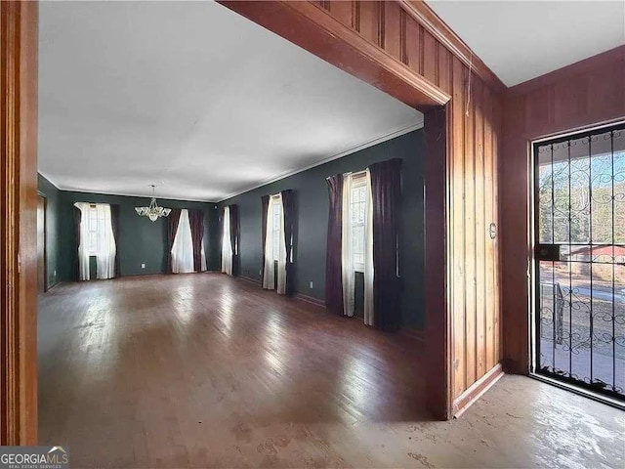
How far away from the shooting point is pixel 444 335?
71.6 inches

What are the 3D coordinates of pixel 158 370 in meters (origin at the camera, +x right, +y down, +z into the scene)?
(-1.39, 1.23, 2.50)

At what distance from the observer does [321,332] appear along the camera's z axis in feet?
11.6

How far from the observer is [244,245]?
8.02m

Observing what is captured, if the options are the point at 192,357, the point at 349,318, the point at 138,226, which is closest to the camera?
the point at 192,357

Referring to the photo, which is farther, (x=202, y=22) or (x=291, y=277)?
(x=291, y=277)

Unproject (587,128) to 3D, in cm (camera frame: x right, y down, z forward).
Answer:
(204, -78, 206)

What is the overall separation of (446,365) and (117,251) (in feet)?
31.0

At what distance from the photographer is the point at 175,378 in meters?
2.37

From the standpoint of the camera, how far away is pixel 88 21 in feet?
5.49

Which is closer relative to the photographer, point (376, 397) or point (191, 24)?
point (191, 24)

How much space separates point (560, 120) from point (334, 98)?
1.82m

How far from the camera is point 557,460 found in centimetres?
148

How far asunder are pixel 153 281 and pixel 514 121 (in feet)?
27.2

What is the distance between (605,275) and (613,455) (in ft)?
3.93

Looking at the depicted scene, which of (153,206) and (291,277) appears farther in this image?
(153,206)

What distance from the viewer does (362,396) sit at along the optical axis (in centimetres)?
210

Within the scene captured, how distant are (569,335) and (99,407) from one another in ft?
12.0

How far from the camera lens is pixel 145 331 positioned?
3549 millimetres

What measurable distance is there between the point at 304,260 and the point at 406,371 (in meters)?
3.17

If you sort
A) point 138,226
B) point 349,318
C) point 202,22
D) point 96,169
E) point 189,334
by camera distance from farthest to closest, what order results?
point 138,226
point 96,169
point 349,318
point 189,334
point 202,22

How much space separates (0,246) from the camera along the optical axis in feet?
1.89

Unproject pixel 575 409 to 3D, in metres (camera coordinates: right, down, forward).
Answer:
(1.80, 1.20, 1.90)
